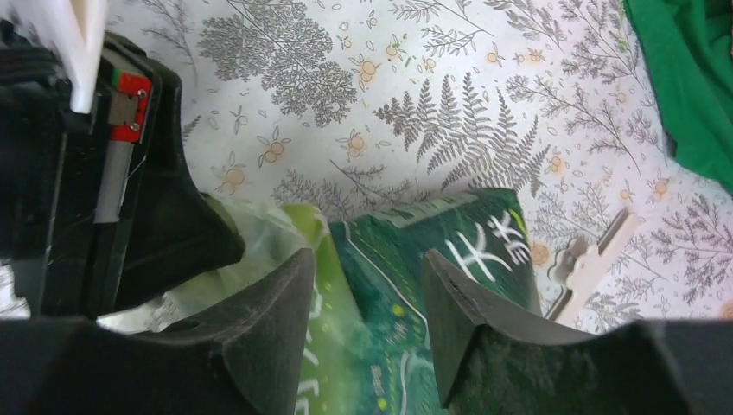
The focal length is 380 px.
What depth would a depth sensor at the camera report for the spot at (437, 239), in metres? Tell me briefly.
Roughly 0.203 meters from the viewpoint.

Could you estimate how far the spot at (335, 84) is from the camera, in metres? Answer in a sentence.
The camera is 0.287 meters from the spot at (335, 84).

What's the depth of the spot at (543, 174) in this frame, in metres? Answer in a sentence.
That's 0.324 meters.

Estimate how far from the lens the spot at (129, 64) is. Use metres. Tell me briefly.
Close to 0.109 meters.

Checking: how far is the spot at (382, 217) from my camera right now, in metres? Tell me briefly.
Looks like 0.212 meters.

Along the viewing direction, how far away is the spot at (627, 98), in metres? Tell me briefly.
0.344 meters.

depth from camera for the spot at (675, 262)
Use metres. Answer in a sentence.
That's 0.353 meters.

